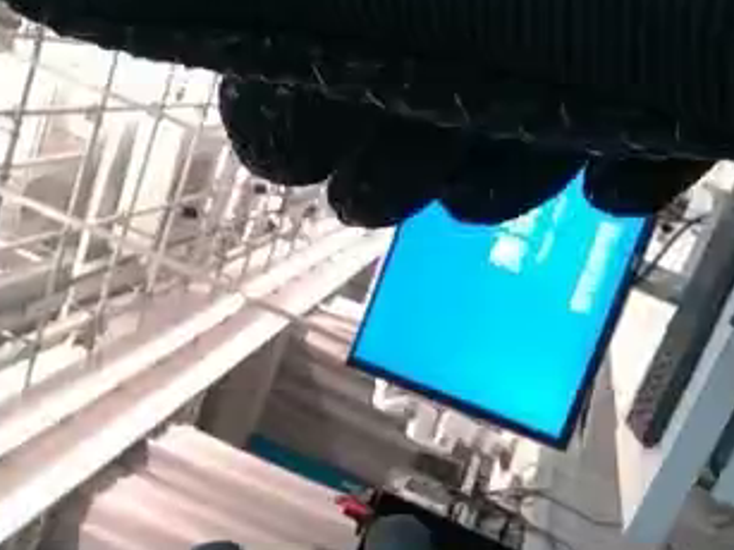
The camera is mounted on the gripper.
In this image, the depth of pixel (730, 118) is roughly 59 mm.
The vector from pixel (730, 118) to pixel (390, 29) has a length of 22 mm.
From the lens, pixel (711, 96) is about 58 mm away.
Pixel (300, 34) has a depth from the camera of 67 mm.
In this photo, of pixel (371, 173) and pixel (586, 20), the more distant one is pixel (371, 173).
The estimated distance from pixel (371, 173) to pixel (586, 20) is 45 mm.
